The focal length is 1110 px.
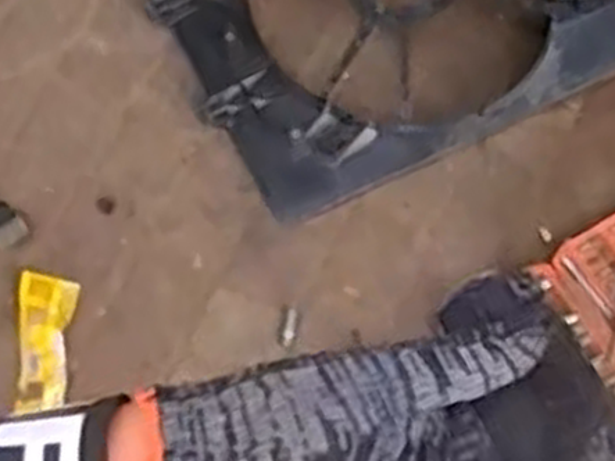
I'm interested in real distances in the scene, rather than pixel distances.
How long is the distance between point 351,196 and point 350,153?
62 millimetres

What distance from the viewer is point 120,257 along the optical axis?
1.60 metres

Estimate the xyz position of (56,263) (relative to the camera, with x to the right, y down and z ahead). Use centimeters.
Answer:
(-36.5, 4.8, 159.6)

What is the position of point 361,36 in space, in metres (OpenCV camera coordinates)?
(0.077, -0.276, 1.573)

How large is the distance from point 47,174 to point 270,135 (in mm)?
337

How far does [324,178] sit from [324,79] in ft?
0.47

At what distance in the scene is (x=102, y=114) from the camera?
1.65 meters

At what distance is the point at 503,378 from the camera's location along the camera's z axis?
38.8cm

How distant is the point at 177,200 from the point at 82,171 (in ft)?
0.50

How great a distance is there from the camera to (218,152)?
5.234 feet

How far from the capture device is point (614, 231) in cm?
159.3

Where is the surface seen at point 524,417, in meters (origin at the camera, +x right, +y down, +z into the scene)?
(0.079, 0.068, 0.421)

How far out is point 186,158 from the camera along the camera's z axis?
5.234 ft

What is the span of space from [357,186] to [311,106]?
0.432 ft

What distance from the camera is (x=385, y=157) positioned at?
1.57m

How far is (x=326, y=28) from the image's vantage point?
5.300 feet

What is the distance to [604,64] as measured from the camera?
1674 mm
